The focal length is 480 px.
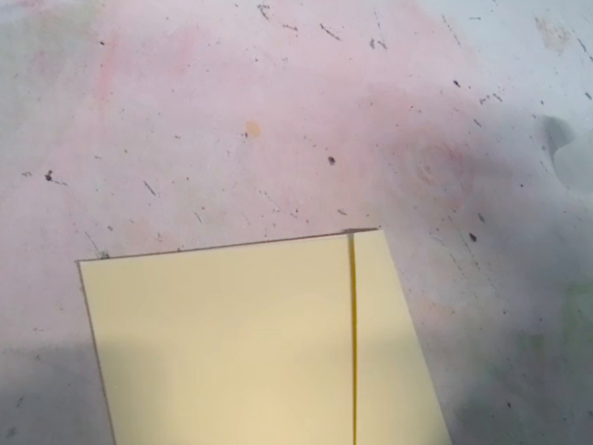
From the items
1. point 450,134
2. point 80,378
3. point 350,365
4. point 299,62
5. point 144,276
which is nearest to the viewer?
point 80,378

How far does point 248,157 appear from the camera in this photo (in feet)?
0.570

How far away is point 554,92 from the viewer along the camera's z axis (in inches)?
11.96

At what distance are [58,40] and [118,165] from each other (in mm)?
43

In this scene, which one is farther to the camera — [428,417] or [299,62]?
[299,62]

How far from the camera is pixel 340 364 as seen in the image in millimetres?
156

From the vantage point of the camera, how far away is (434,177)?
0.726ft

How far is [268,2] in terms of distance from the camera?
0.214 m

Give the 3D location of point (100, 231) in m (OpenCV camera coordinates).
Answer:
(-0.057, 0.002, 0.134)

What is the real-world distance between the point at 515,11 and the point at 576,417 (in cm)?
21.2

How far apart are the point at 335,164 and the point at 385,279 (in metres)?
0.045

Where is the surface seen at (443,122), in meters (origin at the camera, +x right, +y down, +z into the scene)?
(0.062, -0.038, 0.241)

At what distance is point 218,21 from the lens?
195mm

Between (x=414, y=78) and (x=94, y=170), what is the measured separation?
0.512 feet

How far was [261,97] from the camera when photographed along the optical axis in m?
0.189

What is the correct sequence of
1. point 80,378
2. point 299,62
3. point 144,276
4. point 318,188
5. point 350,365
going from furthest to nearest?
point 299,62 > point 318,188 > point 350,365 > point 144,276 > point 80,378

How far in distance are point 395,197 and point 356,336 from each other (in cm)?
6.1

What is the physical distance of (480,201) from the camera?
0.230 meters

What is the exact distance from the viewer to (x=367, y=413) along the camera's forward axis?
6.00 inches

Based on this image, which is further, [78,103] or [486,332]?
[486,332]

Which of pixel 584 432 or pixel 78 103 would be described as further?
pixel 584 432

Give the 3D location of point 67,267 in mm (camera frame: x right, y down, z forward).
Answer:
(-63, 11, 124)

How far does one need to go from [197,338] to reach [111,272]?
0.099 feet
